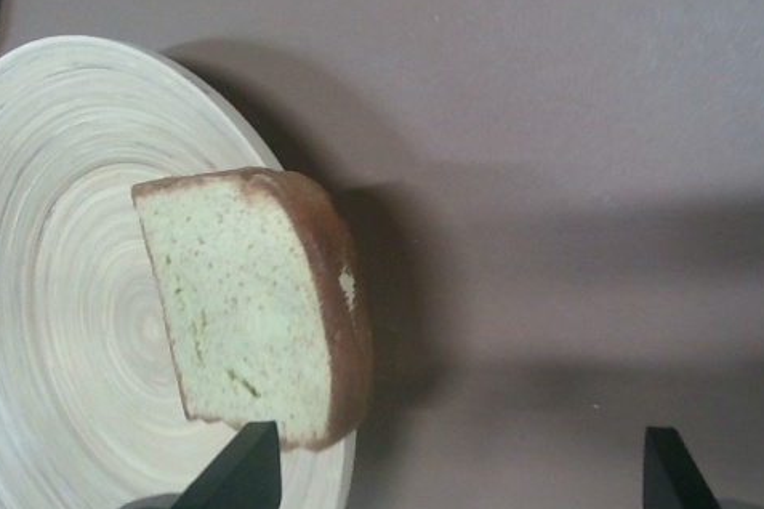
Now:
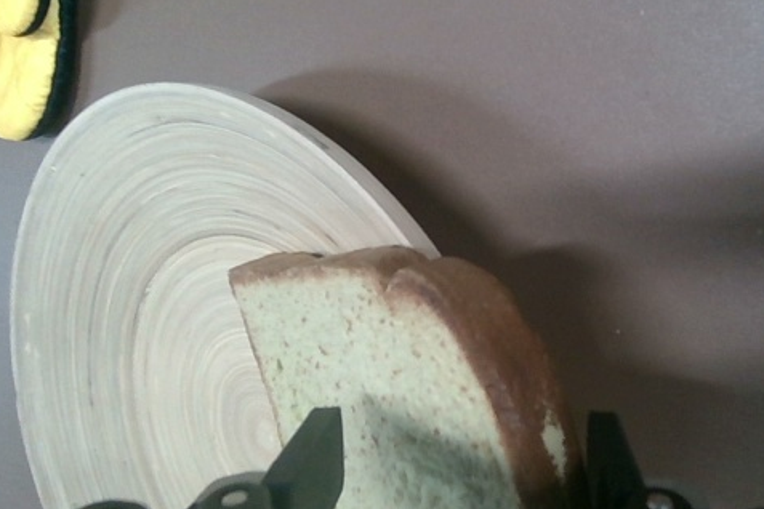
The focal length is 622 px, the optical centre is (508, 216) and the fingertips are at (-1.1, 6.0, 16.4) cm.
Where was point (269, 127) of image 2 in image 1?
[167, 76]
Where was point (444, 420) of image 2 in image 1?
[280, 274]
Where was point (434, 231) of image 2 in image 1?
[290, 163]
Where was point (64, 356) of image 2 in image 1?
out of view
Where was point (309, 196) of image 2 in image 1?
[196, 130]
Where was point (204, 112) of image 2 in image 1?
[114, 61]
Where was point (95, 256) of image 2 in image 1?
[6, 178]
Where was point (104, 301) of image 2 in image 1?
[12, 218]
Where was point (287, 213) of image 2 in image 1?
[178, 145]
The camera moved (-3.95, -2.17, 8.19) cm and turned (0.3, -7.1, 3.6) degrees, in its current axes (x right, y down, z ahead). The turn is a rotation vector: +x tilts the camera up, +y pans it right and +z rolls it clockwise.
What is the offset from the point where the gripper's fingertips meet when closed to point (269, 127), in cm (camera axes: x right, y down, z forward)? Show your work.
Same point in image 1: (167, 76)
Lens distortion: small
Corrected for the turn = (167, 76) rotated by (-0.3, 7.1, -3.6) degrees = (254, 105)
Parallax in y = 105 - 127 = -22 px
Pixels from centre = 105 - 216 = -111 px
Depth = (focal length * move down - pixels from centre * move ahead) / parallax = (622 * (-2.17) - (-111) * 8.19) / (-22) = (-1349.74 - (-909.09)) / (-22) = -440.65 / (-22) = 20.0 cm
Right of the camera = (x - centre x) * depth / focal length = (269 - 508) * 20.0 / 622 = -7.7 cm
Down from the camera = (y - centre y) * depth / focal length = (127 - 216) * 20.0 / 622 = -2.9 cm
Offset = (right, down, depth) - fingertips = (-7.7, -2.9, 20.0) - (-1.1, 6.0, 16.4) = (-6.6, -8.9, 3.6) cm
Between the fingers? no
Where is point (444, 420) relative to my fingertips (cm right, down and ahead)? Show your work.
Same point in image 1: (280, 274)
Lens distortion: small
Corrected for the turn = (280, 274) rotated by (-0.3, 7.1, -3.6) degrees = (368, 286)
Parallax in y = 286 - 420 = -134 px
Pixels from centre = 286 - 216 = 70 px
Depth = (focal length * move down - pixels from centre * move ahead) / parallax = (622 * (-2.17) - 70 * 8.19) / (-134) = (-1349.74 - 573.3) / (-134) = -1923.04 / (-134) = 14.4 cm
Right of the camera = (x - centre x) * depth / focal length = (444 - 508) * 14.4 / 622 = -1.5 cm
Down from the camera = (y - centre y) * depth / focal length = (420 - 216) * 14.4 / 622 = 4.7 cm
Offset = (right, down, depth) - fingertips = (-1.5, 4.7, 14.4) - (-1.1, 6.0, 16.4) = (-0.4, -1.3, -2.0) cm
Between the fingers? maybe
